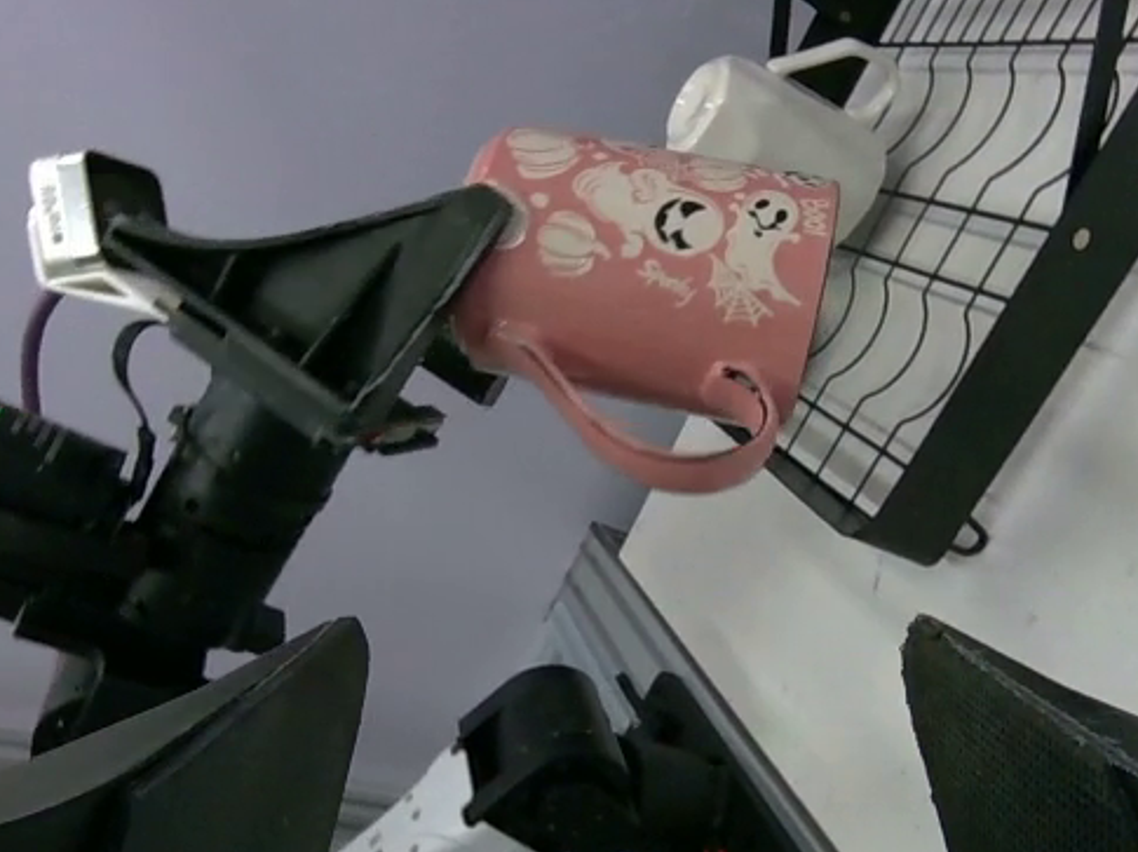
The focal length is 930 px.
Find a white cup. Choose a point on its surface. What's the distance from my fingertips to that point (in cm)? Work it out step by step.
Where the fingertips would meet: pixel (629, 628), depth ≈ 14.9 cm
White cup: pixel (773, 116), depth ≈ 49.9 cm
Forward = object depth - fingertip depth = 49.9 - 14.9 = 35.0 cm
Right of the fingertips ≈ 7.5 cm
Down from the fingertips ≈ -23.5 cm
Straight-line distance = sqrt(forward^2 + right^2 + down^2) = sqrt(35.0^2 + 7.5^2 + (-23.5)^2) = 42.8 cm
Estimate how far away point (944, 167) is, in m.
0.51
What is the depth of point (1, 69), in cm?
51.4
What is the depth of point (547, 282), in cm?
27.8
